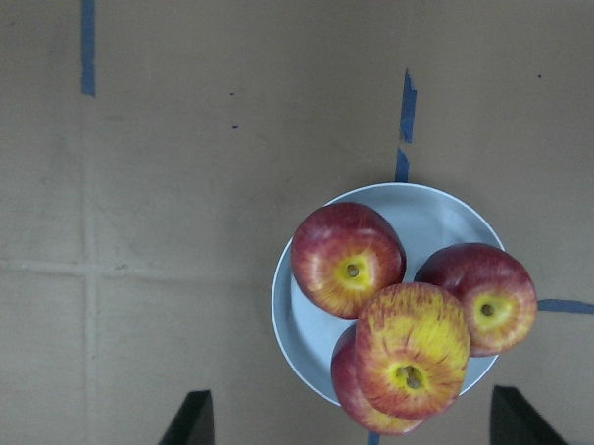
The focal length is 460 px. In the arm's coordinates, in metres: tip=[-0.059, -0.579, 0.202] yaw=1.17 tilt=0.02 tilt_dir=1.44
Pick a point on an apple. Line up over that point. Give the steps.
Apple: pixel (493, 286)
Where the gripper would land: (333, 310)
Offset right in the image ≈ 0.100 m
Offset up in the image ≈ 0.013 m
Image right, in the arm's axes = (cos(yaw), sin(yaw)) = (cos(1.17), sin(1.17)) = (0.390, 0.921)
Image up, in the arm's axes = (-sin(yaw), cos(yaw)) = (-0.921, 0.390)
Move = offset right * image right + offset up * image up = 0.100 * (0.390, 0.921) + 0.013 * (-0.921, 0.390) = (0.027, 0.097) m
New position = tip + move = (-0.059, -0.579) + (0.027, 0.097) = (-0.032, -0.482) m
Distance to move = sqrt(0.027^2 + 0.097^2) = 0.101 m
Already lined up (within 0.02 m)? 0.101 >= 0.02, so no
